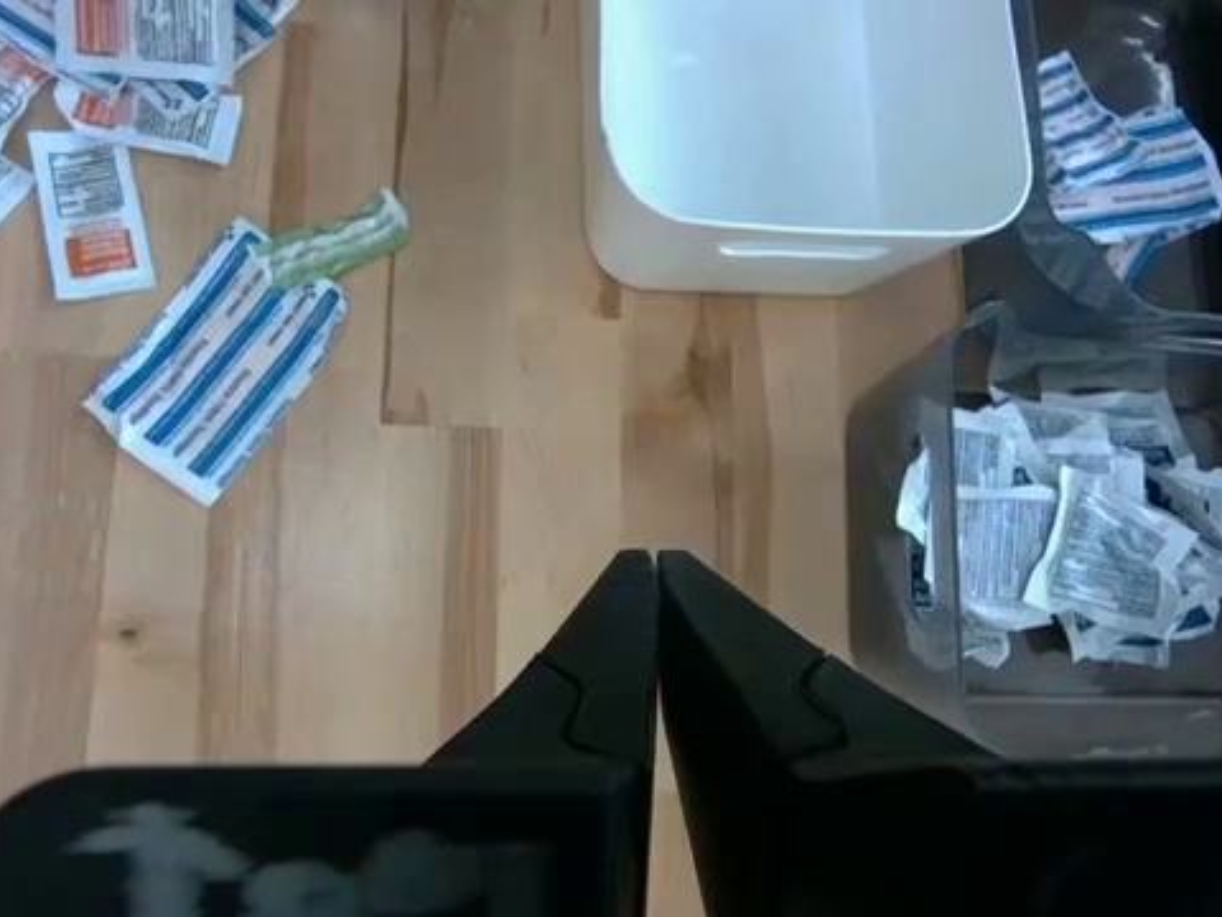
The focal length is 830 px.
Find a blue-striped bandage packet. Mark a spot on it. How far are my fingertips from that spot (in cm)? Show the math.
Where the fingertips would meet: at (674, 595), depth ≈ 10.9 cm
Blue-striped bandage packet: at (194, 398), depth ≈ 28.6 cm
Forward = object depth − fingertip depth = 28.6 − 10.9 = 17.7 cm
Right of the fingertips ≈ -15.0 cm
Down from the fingertips ≈ -3.8 cm
Total distance = √(forward² + right² + down²) = √(17.7² + (-15.0)² + (-3.8)²) = 23.5 cm
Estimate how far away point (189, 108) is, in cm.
30.0
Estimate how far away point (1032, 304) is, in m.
0.293
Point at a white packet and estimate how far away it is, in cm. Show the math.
Pixel: (98, 243)
Edges: (78, 135), (106, 293)
Apparent span = √((106 − 78)² + (293 − 135)²) = 160 px
Real span ≈ 5.9 cm
Depth = focal length × real span ÷ apparent span = 830 × 5.9 ÷ 160 = 30.6 cm
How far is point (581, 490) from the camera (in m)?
0.305
